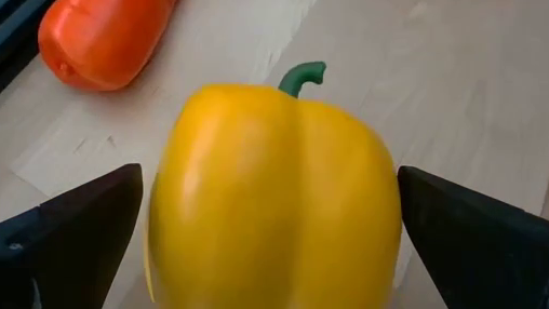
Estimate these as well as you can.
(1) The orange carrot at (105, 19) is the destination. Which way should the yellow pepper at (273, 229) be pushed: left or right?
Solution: Left
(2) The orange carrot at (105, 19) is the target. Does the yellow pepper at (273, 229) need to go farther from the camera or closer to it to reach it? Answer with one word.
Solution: Farther
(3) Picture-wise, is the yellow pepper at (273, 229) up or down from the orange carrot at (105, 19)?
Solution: Down
